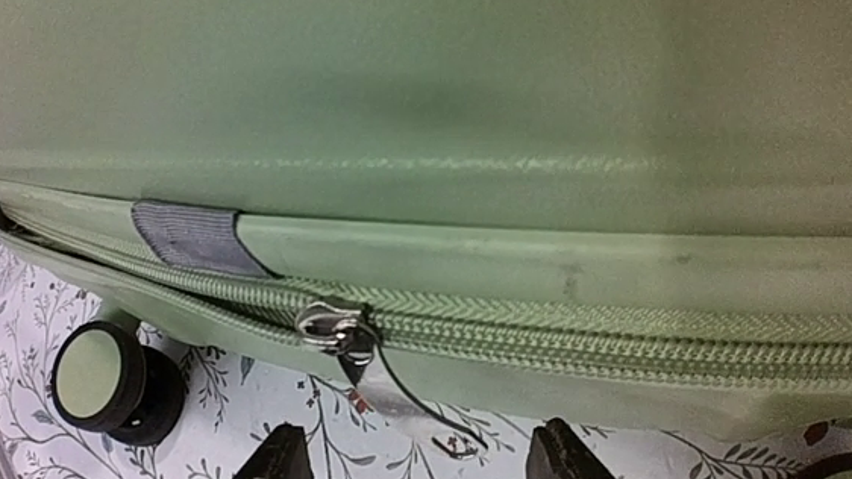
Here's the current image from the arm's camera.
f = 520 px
- Which way and how far, horizontally and vertically, to line the fingers up with the closed green zipper at x=607, y=346? Answer in a sentence.
- The planar move that aligns the end effector with the closed green zipper at x=607, y=346 is 27 millimetres to the right and 36 millimetres up.
